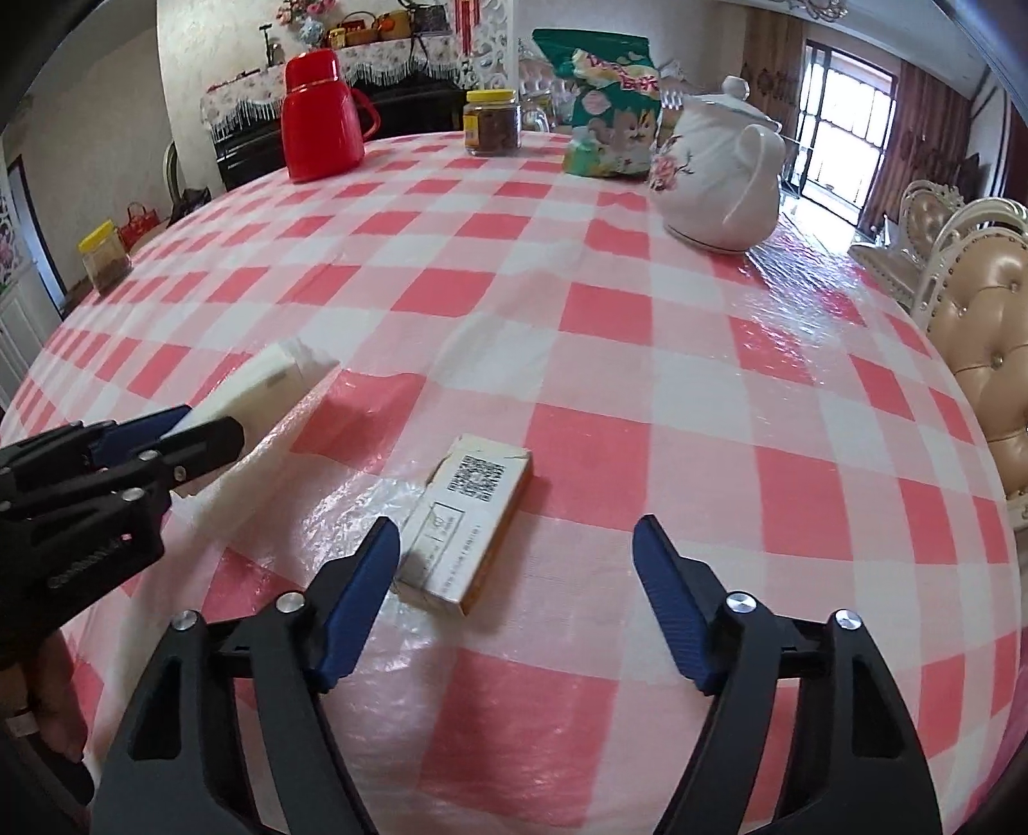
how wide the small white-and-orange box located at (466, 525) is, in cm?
3.2 centimetres

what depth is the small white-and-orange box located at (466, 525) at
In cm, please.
13.2 centimetres

